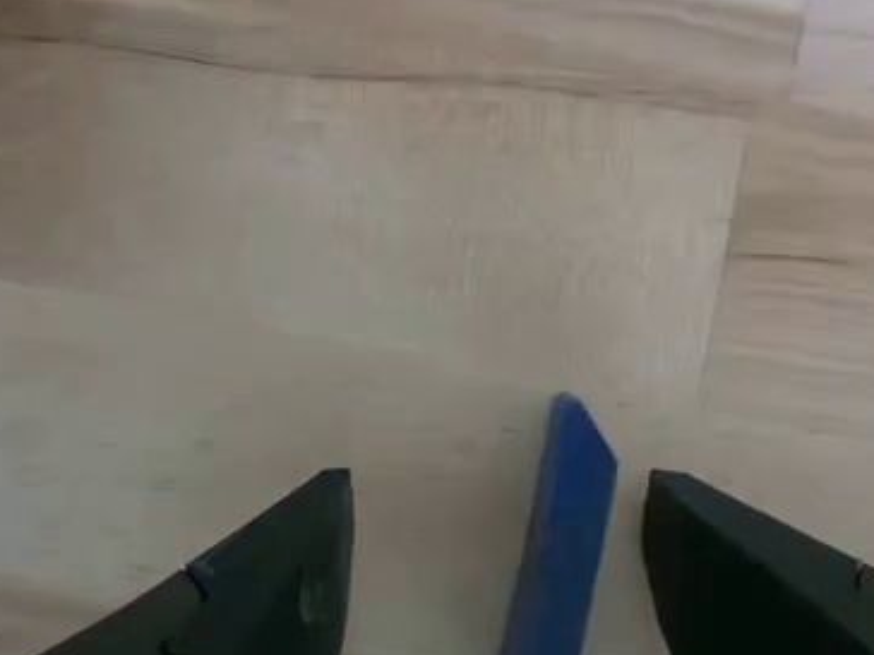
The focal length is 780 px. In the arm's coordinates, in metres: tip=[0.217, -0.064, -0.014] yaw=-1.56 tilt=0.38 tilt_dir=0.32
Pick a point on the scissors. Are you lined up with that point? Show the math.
Scissors: at (553, 584)
Where the gripper would land: (515, 507)
Gap right in the image ≈ 0.005 m
Gap up in the image ≈ -0.008 m
Image right, in the arm's axes = (cos(yaw), sin(yaw)) = (cos(-1.56), sin(-1.56)) = (0.011, -1.000)
Image up, in the arm's axes = (-sin(yaw), cos(yaw)) = (1.000, 0.011)
Move = gap right × image right + gap up × image up = 0.005 × (0.011, -1.000) + (-0.008) × (1.000, 0.011) = (-0.008, -0.005) m
Target = tip + move = (0.217, -0.064) + (-0.008, -0.005) = (0.209, -0.069) m
Distance to move = √((-0.008)² + (-0.005)²) = 0.009 m
Lined up (within 0.02 m)? 0.009 < 0.02, so yes
